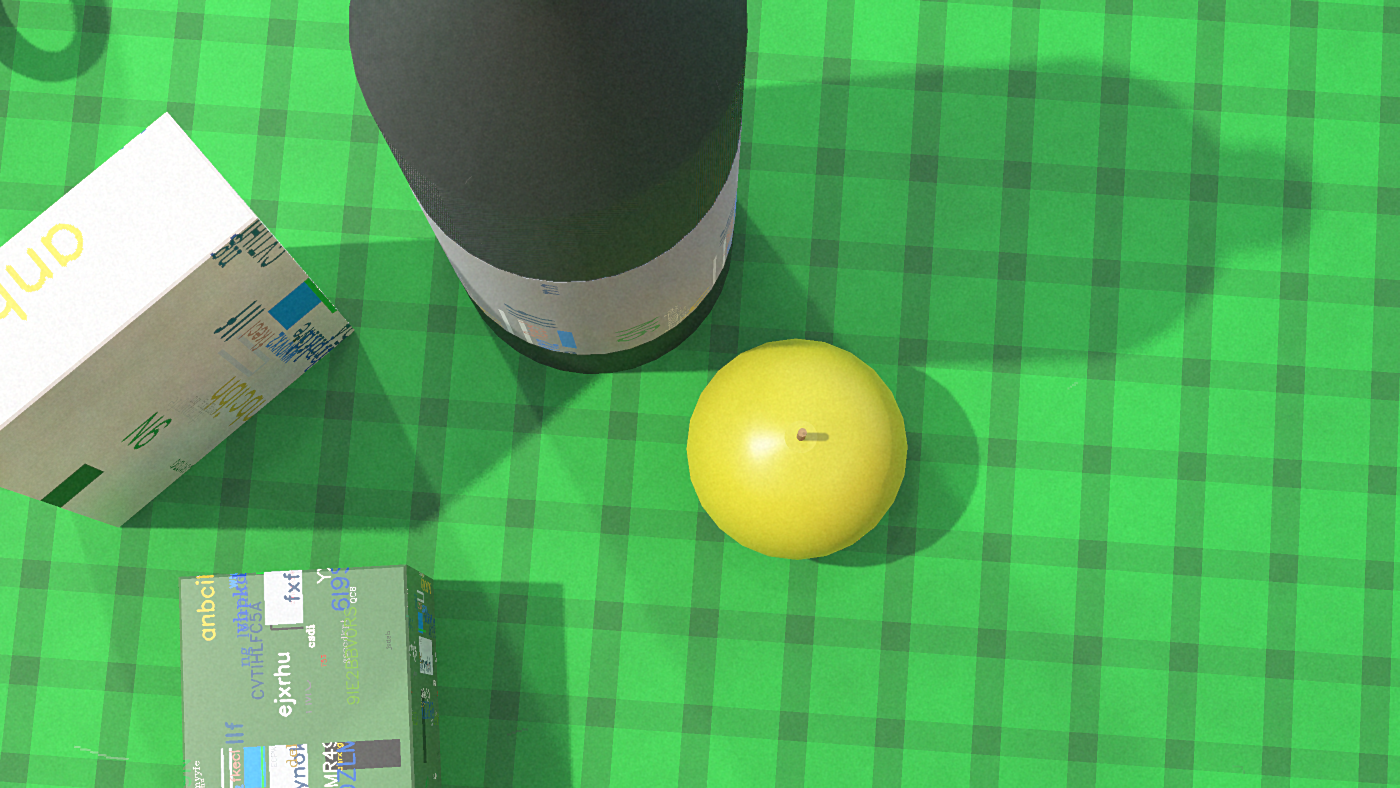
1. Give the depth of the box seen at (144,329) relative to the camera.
23.2 in
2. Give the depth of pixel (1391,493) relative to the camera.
29.1 in
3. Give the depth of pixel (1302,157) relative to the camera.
29.7 in
